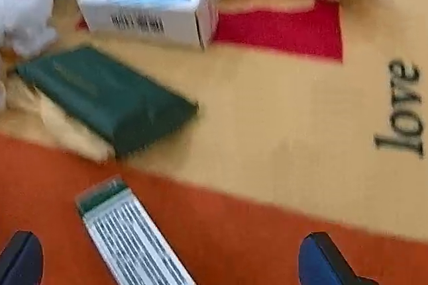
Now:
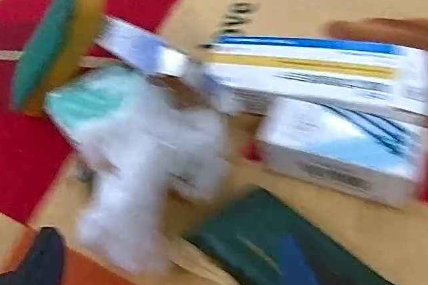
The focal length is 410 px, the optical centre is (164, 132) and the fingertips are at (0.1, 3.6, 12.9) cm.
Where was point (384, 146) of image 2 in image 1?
out of view
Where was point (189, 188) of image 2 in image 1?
[24, 48]
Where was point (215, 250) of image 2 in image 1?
[31, 74]
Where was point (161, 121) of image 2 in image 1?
out of view
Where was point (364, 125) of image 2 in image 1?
out of view
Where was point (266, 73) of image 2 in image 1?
out of view
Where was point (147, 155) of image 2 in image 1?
out of view
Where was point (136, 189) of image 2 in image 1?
out of view
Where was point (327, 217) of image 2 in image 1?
[136, 60]
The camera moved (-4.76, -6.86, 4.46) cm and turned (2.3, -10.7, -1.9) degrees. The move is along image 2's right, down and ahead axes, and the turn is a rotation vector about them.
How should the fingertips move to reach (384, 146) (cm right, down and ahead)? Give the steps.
Same point in image 1: out of view, so can't triangulate
Depth by eye ~ 15.3 cm
Right of the camera ~ 9.2 cm
Down from the camera ~ 0.6 cm
From the fingertips = (right, down, depth) - fingertips = (9.2, 0.6, 15.3) - (0.1, 3.6, 12.9) = (9.1, -3.0, 2.4) cm
Between the fingers? no
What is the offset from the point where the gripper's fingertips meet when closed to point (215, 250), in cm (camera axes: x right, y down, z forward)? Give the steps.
Same point in image 1: (31, 74)
Lens distortion: small
With the camera's turn undone = (31, 74) rotated by (-2.3, 10.7, 1.9) degrees = (114, 90)
Shift in y = 90 - 250 = -160 px
Pixels from centre = 90 - 132 = -42 px
Depth = (focal length * move down - pixels from centre * move ahead) / shift = (410 * (-6.86) - (-42) * 4.46) / (-160) = (-2812.6 - (-187.32)) / (-160) = -2625.28 / (-160) = 16.4 cm
Right of the camera ~ 2.1 cm
Down from the camera ~ 4.9 cm
From the fingertips = (right, down, depth) - fingertips = (2.1, 4.9, 16.4) - (0.1, 3.6, 12.9) = (2.0, 1.3, 3.5) cm
Between the fingers? no
